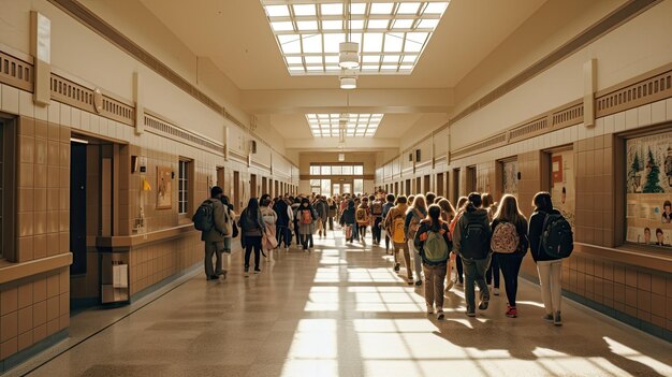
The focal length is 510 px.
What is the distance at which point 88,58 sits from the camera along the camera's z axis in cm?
588

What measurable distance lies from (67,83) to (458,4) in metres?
5.60

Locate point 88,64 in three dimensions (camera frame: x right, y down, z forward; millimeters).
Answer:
(-2847, -1420, 5875)

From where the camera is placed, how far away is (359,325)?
5766mm

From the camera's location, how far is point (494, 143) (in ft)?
33.9

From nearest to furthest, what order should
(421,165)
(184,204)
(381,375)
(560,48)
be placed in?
(381,375)
(560,48)
(184,204)
(421,165)

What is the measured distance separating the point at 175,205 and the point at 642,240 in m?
7.03

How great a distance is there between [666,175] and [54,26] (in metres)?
6.41

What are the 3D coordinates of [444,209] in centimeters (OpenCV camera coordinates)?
(171, 34, 800)

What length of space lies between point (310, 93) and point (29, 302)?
1017 centimetres

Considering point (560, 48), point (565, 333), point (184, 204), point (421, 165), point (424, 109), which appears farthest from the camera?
point (421, 165)

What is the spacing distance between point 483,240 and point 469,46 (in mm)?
5236

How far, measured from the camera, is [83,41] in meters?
5.75

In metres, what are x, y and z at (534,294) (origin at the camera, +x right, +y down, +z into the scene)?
(2.95, 1.58, 7.61)

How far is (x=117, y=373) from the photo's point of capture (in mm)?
4234

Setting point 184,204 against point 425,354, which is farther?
point 184,204

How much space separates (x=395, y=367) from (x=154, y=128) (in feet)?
17.8

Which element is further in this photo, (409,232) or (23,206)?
(409,232)

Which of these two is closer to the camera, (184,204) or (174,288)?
(174,288)

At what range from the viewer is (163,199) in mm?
8305

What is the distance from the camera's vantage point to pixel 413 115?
19078 mm

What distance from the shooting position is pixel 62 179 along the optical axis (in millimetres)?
5133

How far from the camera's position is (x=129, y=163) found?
698 cm
